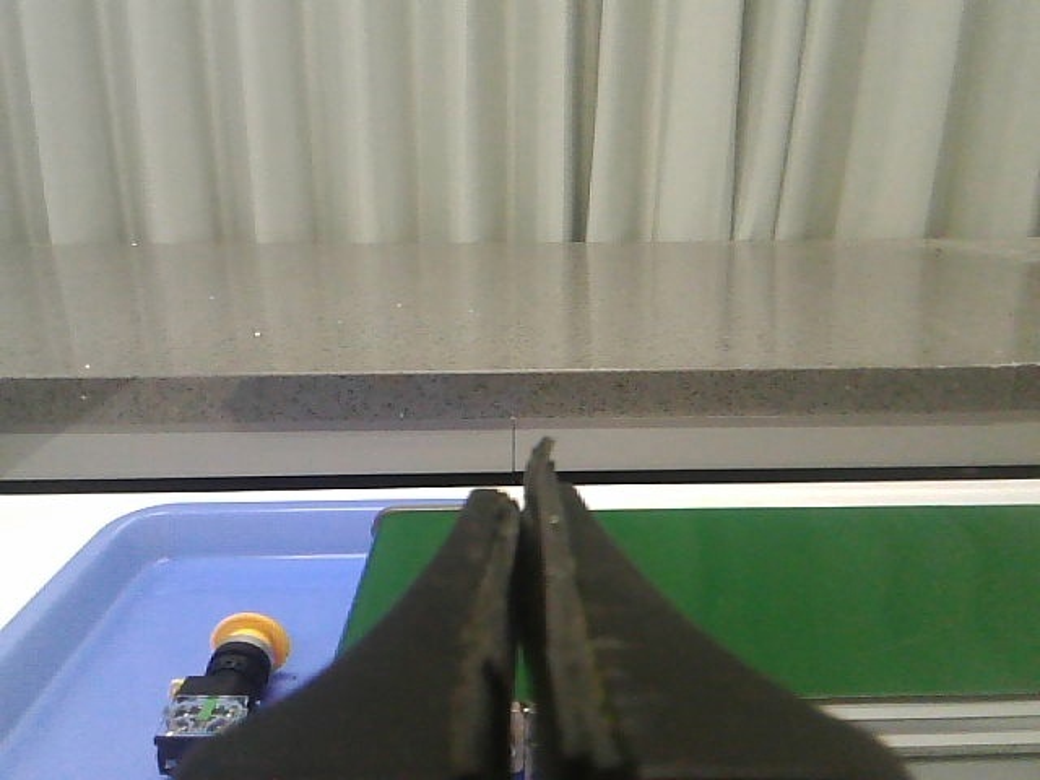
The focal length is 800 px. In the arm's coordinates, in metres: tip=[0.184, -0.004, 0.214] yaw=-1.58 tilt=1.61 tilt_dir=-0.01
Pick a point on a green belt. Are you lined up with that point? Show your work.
Green belt: pixel (780, 592)
Spot straight below the gripper: below the image
Error right in the image ≈ 0.127 m
Error up in the image ≈ 0.213 m
Image right, in the arm's axes = (cos(yaw), sin(yaw)) = (cos(-1.58), sin(-1.58)) = (-0.009, -1.000)
Image up, in the arm's axes = (-sin(yaw), cos(yaw)) = (1.000, -0.009)
Move = error right × image right + error up × image up = 0.127 × (-0.009, -1.000) + 0.213 × (1.000, -0.009) = (0.212, -0.129) m
Target = tip + move = (0.184, -0.004) + (0.212, -0.129) = (0.396, -0.133) m
Distance to move = √(0.212² + (-0.129)²) = 0.248 m
Lined up (within 0.02 m)? 0.248 ≥ 0.02, so no
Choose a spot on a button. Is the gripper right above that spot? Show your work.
Button: pixel (228, 673)
Spot straight below the gripper: below the image
Error right in the image ≈ -0.125 m
Error up in the image ≈ 0.209 m
Image right, in the arm's axes = (cos(yaw), sin(yaw)) = (cos(-1.58), sin(-1.58)) = (-0.009, -1.000)
Image up, in the arm's axes = (-sin(yaw), cos(yaw)) = (1.000, -0.009)
Move = error right × image right + error up × image up = -0.125 × (-0.009, -1.000) + 0.209 × (1.000, -0.009) = (0.210, 0.123) m
Target = tip + move = (0.184, -0.004) + (0.210, 0.123) = (0.394, 0.119) m
Distance to move = √(0.210² + 0.123²) = 0.243 m
Lined up (within 0.02 m)? 0.243 ≥ 0.02, so no
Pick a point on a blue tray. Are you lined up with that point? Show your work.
Blue tray: pixel (96, 602)
Spot straight below the gripper: below the image
Error right in the image ≈ -0.227 m
Error up in the image ≈ 0.293 m
Image right, in the arm's axes = (cos(yaw), sin(yaw)) = (cos(-1.58), sin(-1.58)) = (-0.009, -1.000)
Image up, in the arm's axes = (-sin(yaw), cos(yaw)) = (1.000, -0.009)
Move = error right × image right + error up × image up = -0.227 × (-0.009, -1.000) + 0.293 × (1.000, -0.009) = (0.295, 0.224) m
Target = tip + move = (0.184, -0.004) + (0.295, 0.224) = (0.479, 0.220) m
Distance to move = √(0.295² + 0.224²) = 0.370 m
Lined up (within 0.02 m)? 0.370 ≥ 0.02, so no
